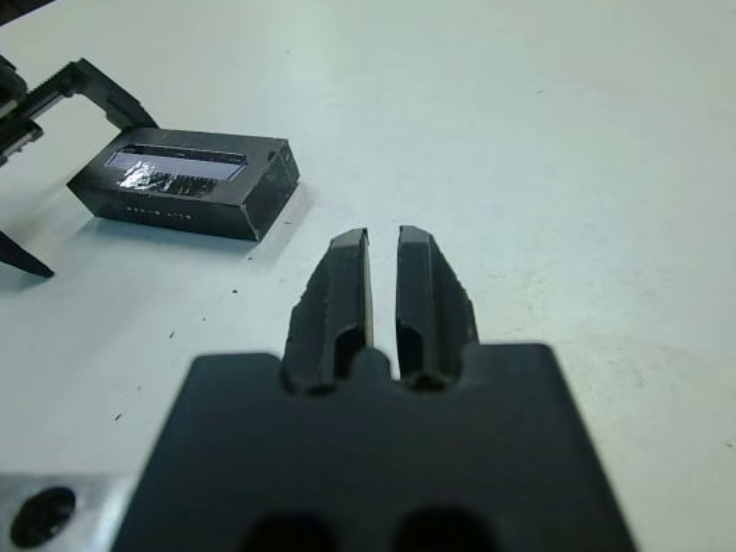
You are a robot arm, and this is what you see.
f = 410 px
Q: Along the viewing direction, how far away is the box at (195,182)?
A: 21.2 centimeters
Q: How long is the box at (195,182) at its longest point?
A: 12.3 centimeters
